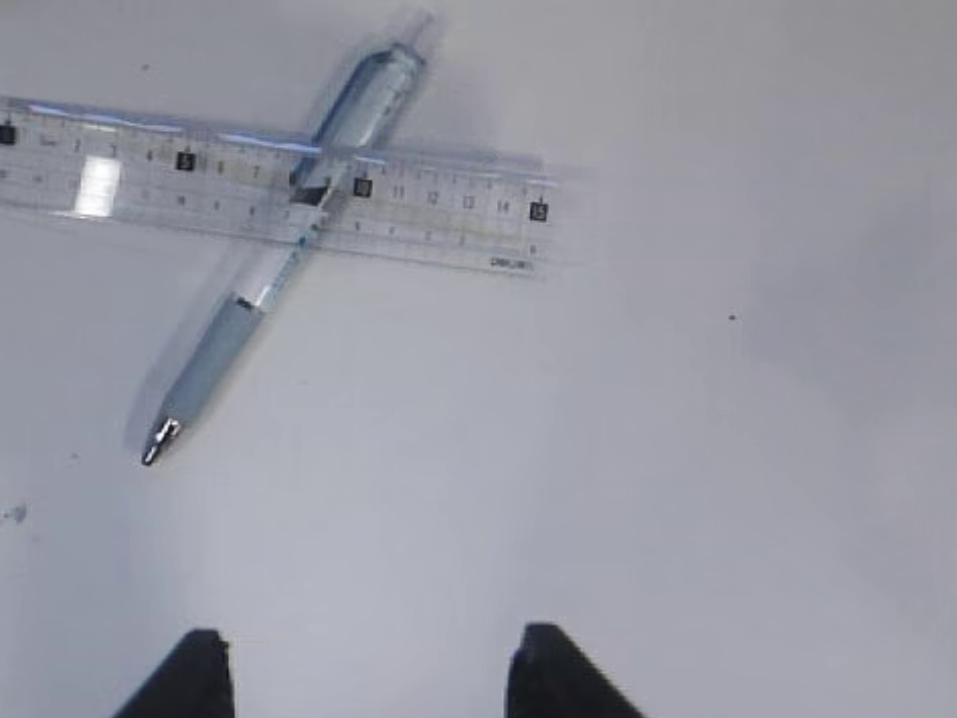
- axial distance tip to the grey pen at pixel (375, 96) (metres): 0.195
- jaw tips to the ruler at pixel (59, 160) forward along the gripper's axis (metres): 0.188
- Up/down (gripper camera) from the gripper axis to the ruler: up
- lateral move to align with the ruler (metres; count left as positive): 0.081
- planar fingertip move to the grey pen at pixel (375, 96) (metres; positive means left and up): -0.006, 0.047
